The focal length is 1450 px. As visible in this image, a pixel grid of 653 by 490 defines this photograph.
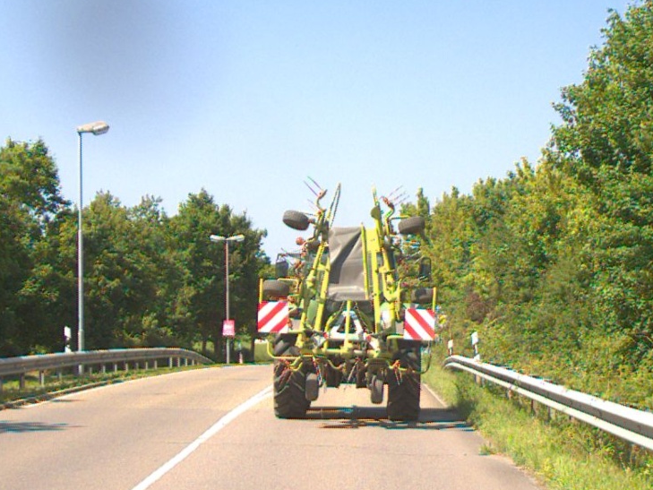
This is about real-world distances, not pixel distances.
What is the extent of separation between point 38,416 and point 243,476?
9.69 metres

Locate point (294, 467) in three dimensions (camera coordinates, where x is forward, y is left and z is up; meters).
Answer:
(15.31, 0.34, -2.25)

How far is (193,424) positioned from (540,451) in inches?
284

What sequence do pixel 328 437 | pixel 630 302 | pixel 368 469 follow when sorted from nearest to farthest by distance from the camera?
pixel 368 469 < pixel 328 437 < pixel 630 302

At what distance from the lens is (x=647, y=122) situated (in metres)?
20.6

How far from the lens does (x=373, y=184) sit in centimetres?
2108

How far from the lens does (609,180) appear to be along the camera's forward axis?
71.9 feet

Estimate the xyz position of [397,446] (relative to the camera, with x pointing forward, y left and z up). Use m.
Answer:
(18.19, -0.90, -2.43)

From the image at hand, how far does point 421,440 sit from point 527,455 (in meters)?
3.44

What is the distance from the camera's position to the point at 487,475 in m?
14.7

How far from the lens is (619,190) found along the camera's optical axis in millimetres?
18732

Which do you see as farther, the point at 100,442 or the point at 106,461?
the point at 100,442

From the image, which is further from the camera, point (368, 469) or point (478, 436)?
point (478, 436)

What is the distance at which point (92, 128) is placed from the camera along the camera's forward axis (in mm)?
38048

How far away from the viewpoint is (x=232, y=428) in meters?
20.8

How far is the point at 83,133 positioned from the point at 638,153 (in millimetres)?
20144

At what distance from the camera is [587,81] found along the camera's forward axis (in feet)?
76.2

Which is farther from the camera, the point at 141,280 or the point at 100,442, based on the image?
the point at 141,280

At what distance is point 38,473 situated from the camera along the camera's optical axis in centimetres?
1431

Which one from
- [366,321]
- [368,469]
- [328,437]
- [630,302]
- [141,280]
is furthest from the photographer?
[141,280]

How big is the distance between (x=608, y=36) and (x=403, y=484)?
428 inches

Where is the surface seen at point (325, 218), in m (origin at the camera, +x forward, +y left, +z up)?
(21.07, 0.01, 0.37)

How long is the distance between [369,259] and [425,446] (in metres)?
4.90
